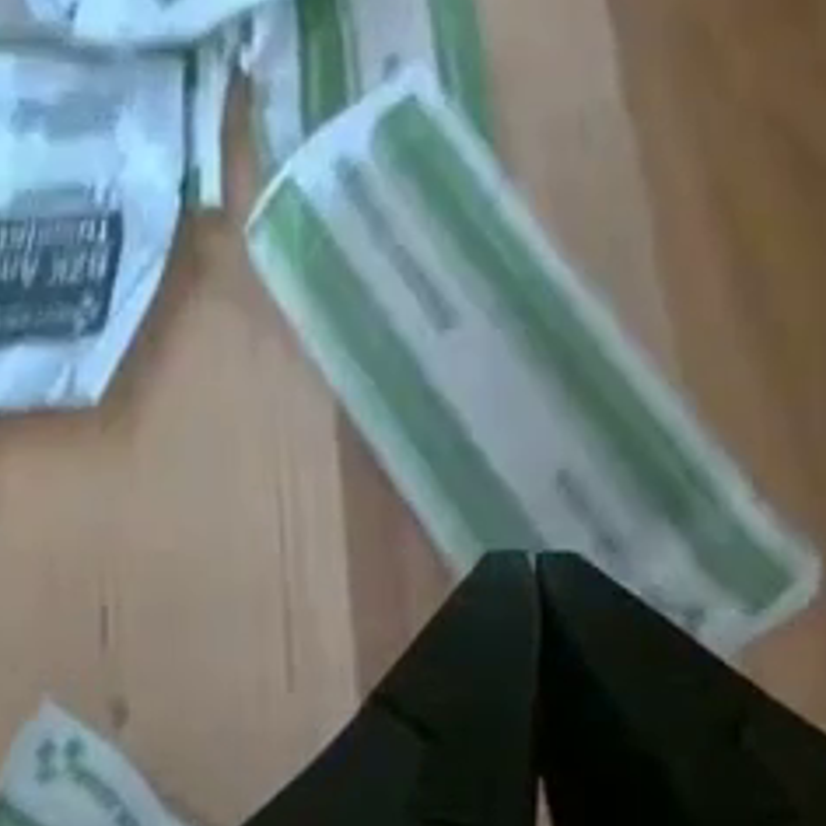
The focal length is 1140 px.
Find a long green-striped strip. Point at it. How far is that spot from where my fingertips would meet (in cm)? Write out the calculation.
Where the fingertips would meet: pixel (546, 591), depth ≈ 10.9 cm
Long green-striped strip: pixel (663, 467), depth ≈ 13.5 cm
Forward = object depth − fingertip depth = 13.5 − 10.9 = 2.6 cm
Right of the fingertips ≈ 1.6 cm
Down from the fingertips ≈ -1.0 cm
Total distance = √(forward² + right² + down²) = √(2.6² + 1.6² + (-1.0)²) = 3.2 cm
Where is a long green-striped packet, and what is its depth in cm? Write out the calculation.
Position in the image: (544, 449)
Edge pixels: (402, 496), (615, 325)
Span in pixels = √((615 − 402)² + (496 − 325)²) = 273 px
Actual span ≈ 3.4 cm
Depth = focal length × actual span / span in pixels = 1140 × 3.4 / 273 = 14.2 cm
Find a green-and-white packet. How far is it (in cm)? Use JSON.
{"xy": [71, 799], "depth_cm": 13.5}
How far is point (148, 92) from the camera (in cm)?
16.3
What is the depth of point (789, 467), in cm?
13.2
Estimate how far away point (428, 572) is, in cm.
13.6
